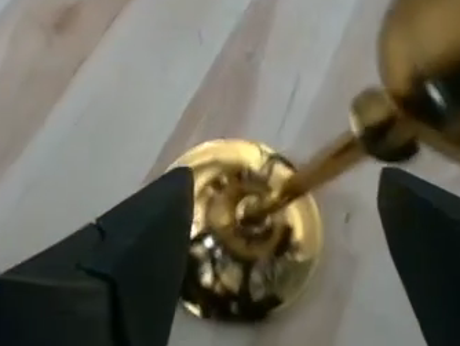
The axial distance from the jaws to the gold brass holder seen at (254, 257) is 1.2 inches.
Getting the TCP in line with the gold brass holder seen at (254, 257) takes 0.3 inches to the left and 1.8 inches down.
